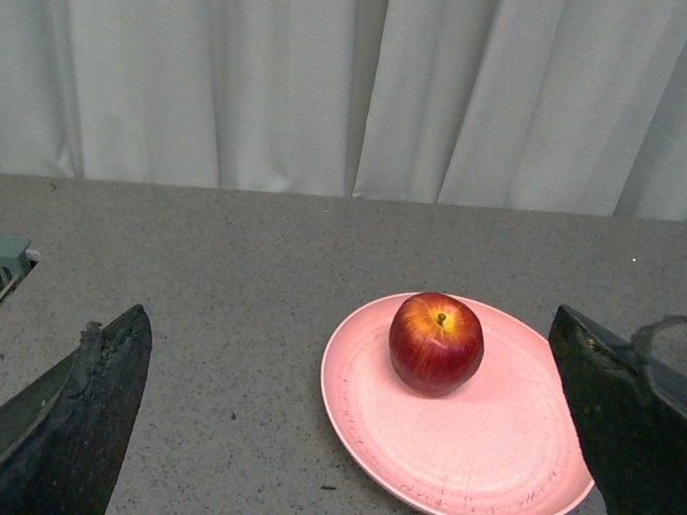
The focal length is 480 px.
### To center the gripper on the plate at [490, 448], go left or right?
Right

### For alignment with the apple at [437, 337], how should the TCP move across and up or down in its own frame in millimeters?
Right: 99 millimeters and down: 197 millimeters

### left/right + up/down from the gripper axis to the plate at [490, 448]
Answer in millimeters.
Right: 139 millimeters and down: 268 millimeters

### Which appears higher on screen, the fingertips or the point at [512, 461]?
The fingertips

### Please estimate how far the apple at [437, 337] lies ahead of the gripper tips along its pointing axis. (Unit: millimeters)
About 211 millimeters

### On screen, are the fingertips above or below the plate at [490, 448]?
Above

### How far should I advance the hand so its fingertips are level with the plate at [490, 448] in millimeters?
About 162 millimeters

